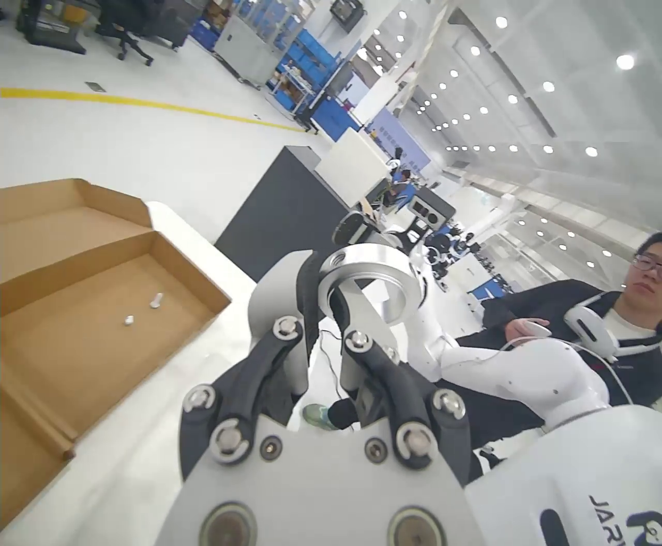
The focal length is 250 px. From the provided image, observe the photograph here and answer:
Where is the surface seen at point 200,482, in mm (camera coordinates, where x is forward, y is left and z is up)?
(51, 27, -45)

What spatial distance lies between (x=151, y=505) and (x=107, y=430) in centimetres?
11.7

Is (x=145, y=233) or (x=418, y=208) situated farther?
(x=145, y=233)

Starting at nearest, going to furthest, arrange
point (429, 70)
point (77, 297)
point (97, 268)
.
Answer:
point (77, 297), point (97, 268), point (429, 70)

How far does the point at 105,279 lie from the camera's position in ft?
1.421

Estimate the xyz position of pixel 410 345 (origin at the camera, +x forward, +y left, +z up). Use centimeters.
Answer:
(63.1, -22.6, -17.7)

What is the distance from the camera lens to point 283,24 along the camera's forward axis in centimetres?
452.8

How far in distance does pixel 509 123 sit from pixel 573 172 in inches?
81.77

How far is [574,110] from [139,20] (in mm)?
7438

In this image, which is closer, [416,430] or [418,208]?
[416,430]

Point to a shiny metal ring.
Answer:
(362,255)

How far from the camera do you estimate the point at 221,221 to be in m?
2.049

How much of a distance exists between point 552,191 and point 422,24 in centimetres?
533.0

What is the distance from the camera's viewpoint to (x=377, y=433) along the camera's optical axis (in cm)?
6.3

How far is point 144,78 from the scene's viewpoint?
2.478m

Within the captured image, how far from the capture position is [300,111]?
600.5cm

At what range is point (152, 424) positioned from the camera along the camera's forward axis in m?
0.360

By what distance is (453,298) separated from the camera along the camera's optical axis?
5959mm
